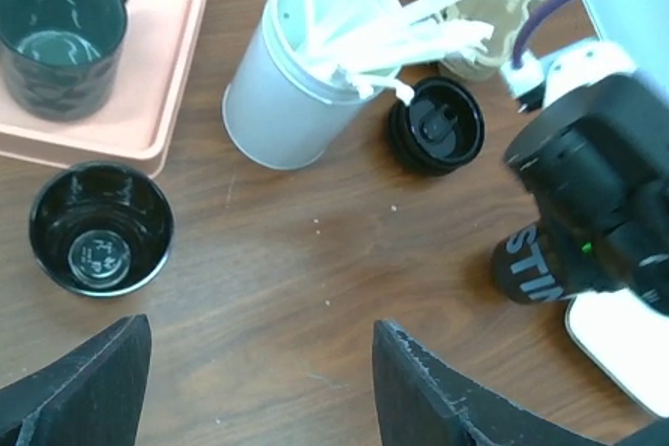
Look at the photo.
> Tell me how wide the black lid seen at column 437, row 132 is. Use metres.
around 0.095 m
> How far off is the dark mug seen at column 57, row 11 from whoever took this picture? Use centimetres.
around 43.5 cm
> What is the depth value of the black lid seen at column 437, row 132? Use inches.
around 22.1 in
